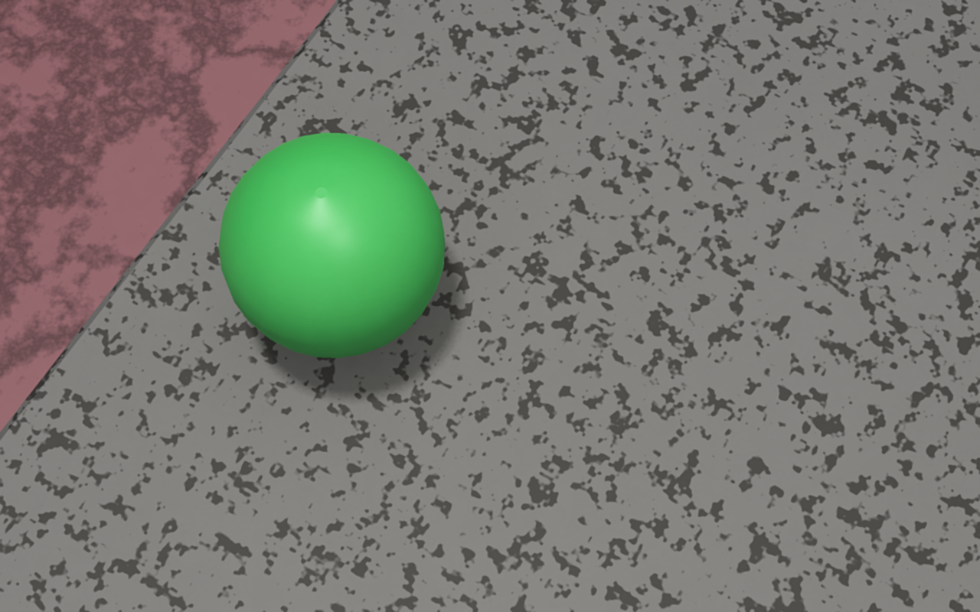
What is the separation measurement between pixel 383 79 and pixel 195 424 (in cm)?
8.0

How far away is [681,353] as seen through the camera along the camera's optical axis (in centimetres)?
28.3

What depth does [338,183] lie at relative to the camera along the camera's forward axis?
0.828 ft

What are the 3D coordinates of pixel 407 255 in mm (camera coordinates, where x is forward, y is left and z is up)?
(256, 14, 9)

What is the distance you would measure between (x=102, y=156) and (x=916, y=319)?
1.18 metres

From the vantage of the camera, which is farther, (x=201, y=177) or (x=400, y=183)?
(x=201, y=177)

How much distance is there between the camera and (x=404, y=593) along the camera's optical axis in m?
0.27

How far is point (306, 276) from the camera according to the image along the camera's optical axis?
0.822 ft

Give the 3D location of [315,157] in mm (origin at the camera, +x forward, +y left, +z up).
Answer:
(256, 29, 25)

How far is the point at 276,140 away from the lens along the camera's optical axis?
301 mm

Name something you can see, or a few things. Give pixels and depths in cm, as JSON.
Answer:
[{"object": "ball", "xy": [331, 245], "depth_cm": 25.0}]

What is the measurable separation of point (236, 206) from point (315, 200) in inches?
0.65

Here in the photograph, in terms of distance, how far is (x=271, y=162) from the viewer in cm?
25.9

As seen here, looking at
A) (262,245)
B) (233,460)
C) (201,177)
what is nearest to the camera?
(262,245)

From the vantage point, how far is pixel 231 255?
0.26 metres

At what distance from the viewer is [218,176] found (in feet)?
0.98

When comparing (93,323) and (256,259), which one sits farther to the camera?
(93,323)

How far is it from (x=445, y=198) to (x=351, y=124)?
2.5cm
